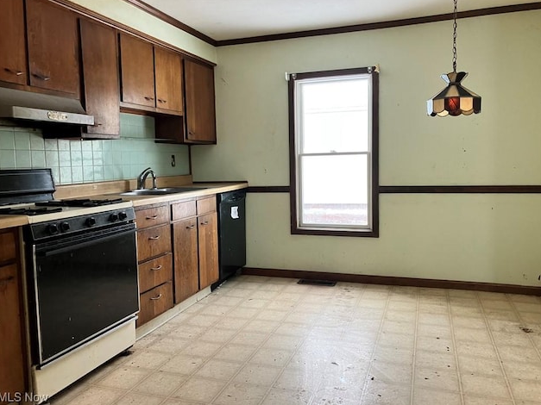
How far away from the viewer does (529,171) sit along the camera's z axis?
373 cm

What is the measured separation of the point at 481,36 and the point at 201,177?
301 cm

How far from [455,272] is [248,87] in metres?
2.71

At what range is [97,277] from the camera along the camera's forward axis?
2.48 m

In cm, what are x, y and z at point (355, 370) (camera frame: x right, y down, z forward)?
(48, 96, 249)

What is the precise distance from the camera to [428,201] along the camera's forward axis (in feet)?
13.2

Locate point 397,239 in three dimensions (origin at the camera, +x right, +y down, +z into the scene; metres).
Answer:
(1.20, 0.35, 4.13)

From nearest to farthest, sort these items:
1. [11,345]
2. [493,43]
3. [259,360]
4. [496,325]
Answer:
[11,345] → [259,360] → [496,325] → [493,43]

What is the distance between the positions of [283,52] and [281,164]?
111 centimetres

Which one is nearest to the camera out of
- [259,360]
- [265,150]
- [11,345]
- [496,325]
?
[11,345]

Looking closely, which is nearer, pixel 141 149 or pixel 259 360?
pixel 259 360

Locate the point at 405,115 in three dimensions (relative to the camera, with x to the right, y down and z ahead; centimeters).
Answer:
(124, -81, 401)

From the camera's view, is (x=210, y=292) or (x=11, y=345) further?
(x=210, y=292)

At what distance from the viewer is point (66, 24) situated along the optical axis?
276 centimetres

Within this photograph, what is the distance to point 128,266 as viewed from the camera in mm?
2741

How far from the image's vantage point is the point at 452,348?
2.75 meters

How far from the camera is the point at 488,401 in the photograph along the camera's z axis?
2.14m

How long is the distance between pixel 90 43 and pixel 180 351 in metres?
2.13

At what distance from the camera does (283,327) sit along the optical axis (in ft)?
10.3

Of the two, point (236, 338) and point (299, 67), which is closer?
point (236, 338)

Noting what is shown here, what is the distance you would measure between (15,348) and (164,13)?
2800 mm

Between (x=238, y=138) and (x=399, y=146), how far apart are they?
1.65 m

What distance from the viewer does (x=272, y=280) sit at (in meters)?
4.42
